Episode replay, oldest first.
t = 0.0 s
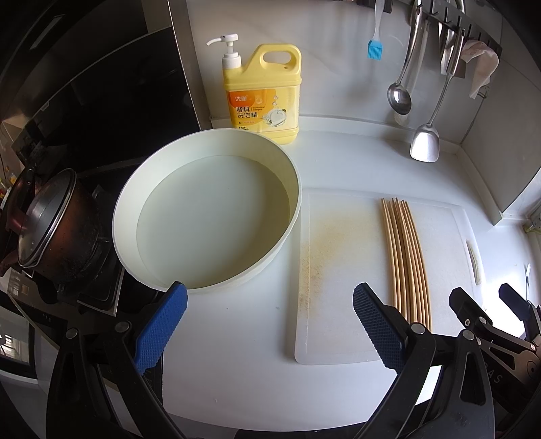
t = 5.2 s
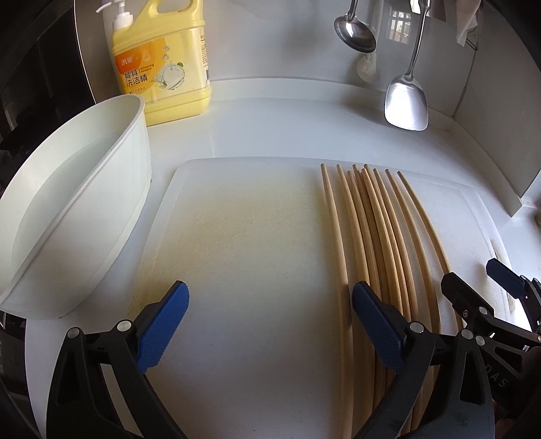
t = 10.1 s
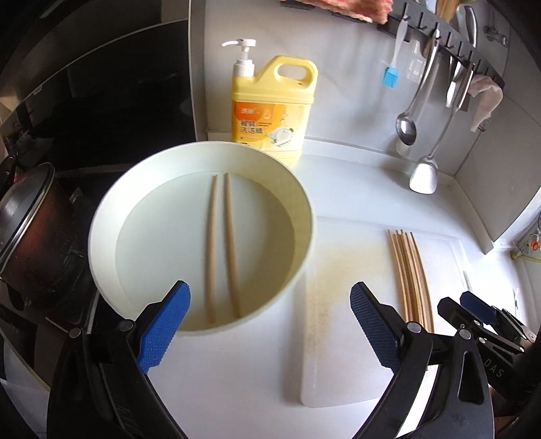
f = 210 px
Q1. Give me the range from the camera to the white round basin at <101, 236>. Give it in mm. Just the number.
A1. 208

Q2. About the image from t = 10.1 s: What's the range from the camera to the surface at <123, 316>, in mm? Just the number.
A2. 140

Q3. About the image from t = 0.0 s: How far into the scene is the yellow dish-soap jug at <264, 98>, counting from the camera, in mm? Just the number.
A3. 321

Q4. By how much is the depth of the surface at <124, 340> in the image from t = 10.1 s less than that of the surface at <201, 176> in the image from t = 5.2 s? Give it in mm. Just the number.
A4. 122

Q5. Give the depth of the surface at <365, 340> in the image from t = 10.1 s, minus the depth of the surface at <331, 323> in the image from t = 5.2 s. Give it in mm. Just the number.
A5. 106

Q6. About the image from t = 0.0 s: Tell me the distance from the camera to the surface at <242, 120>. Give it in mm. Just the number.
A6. 361

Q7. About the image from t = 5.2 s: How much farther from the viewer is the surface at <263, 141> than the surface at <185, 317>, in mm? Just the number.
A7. 117

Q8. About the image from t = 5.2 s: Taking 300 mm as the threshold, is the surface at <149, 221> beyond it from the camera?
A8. nope

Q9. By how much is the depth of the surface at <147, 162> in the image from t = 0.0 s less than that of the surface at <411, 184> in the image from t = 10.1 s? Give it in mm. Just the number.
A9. 101

